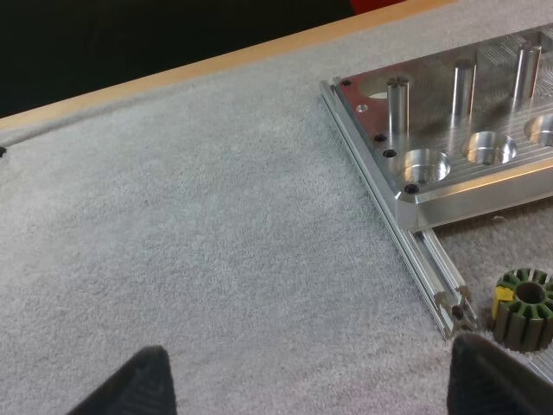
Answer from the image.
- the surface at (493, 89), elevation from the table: 5.6 cm
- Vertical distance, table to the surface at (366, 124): 5.6 cm
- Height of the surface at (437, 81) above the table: 5.6 cm
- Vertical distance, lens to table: 31.8 cm
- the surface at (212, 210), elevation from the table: 0.0 cm
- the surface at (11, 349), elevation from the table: 0.0 cm
